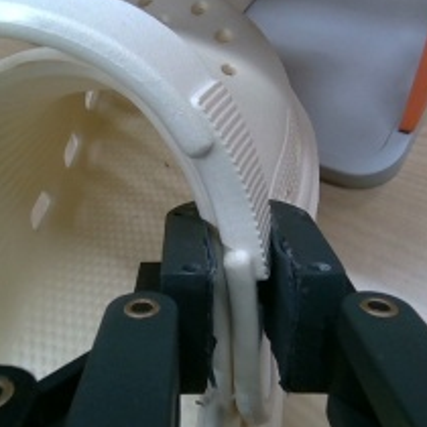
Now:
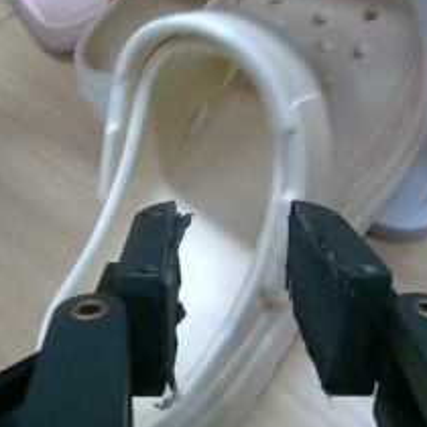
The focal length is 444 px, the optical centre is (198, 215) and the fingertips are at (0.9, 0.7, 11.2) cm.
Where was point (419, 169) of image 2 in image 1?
[378, 115]
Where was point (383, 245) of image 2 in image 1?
[347, 191]
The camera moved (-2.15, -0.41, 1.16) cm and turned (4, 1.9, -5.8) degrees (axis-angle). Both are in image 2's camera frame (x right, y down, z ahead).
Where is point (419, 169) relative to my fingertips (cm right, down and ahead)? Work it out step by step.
Same point in image 1: (378, 115)
Lens distortion: small
Without the rotation = (378, 115) rotated by (-4, -1.9, 5.8) degrees = (366, 166)
Shift in x = 366 - 419 = -53 px
Pixels from centre = 366 - 198 = 168 px
Depth = (focal length * move right - pixels from centre * move ahead) / shift = (444 * (-2.15) - 168 * 1.16) / (-53) = (-954.6 - 194.88) / (-53) = -1149.48 / (-53) = 21.7 cm
Right of the camera = (x - centre x) * depth / focal length = (419 - 198) * 21.7 / 444 = 10.8 cm
Down from the camera = (y - centre y) * depth / focal length = (169 - 215) * 21.7 / 444 = -2.2 cm
From the fingertips = (right, down, depth) - fingertips = (10.8, -2.2, 21.7) - (0.9, 0.7, 11.2) = (9.9, -2.9, 10.5) cm
Between the fingers? no
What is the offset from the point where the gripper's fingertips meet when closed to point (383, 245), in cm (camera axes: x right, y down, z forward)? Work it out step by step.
Same point in image 1: (347, 191)
Lens distortion: small
Without the rotation = (347, 191) rotated by (-4, -1.9, 5.8) degrees = (331, 236)
Shift in x = 331 - 383 = -52 px
Pixels from centre = 331 - 198 = 133 px
Depth = (focal length * move right - pixels from centre * move ahead) / shift = (444 * (-2.15) - 133 * 1.16) / (-52) = (-954.6 - 154.28) / (-52) = -1108.88 / (-52) = 21.3 cm
Right of the camera = (x - centre x) * depth / focal length = (383 - 198) * 21.3 / 444 = 8.9 cm
Down from the camera = (y - centre y) * depth / focal length = (245 - 215) * 21.3 / 444 = 1.4 cm
From the fingertips = (right, down, depth) - fingertips = (8.9, 1.4, 21.3) - (0.9, 0.7, 11.2) = (8.0, 0.7, 10.1) cm
Between the fingers? no
